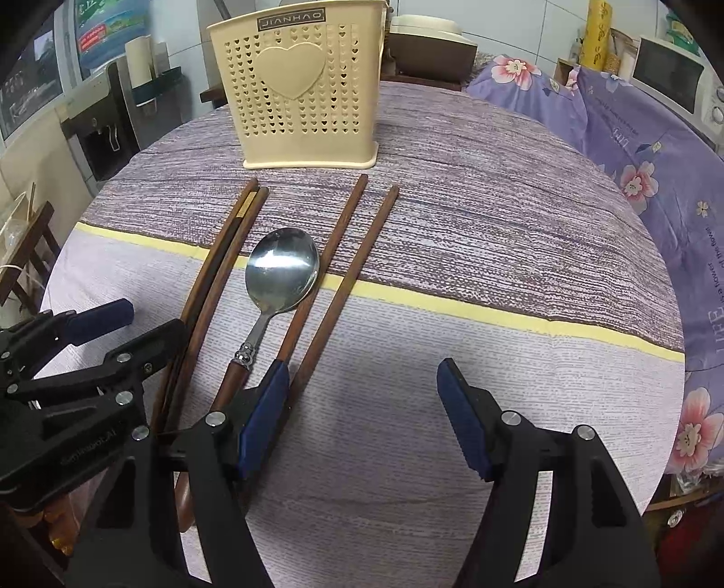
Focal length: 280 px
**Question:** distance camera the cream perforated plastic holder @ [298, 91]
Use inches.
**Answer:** It's roughly 6.9 in from the lens.

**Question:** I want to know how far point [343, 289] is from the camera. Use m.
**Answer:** Roughly 0.157 m.

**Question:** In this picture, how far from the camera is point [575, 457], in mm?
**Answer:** I'd estimate 52 mm.

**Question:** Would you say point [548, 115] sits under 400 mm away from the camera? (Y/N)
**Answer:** N

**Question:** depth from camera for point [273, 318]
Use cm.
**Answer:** 14.7 cm.

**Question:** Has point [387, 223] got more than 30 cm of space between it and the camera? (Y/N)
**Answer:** N

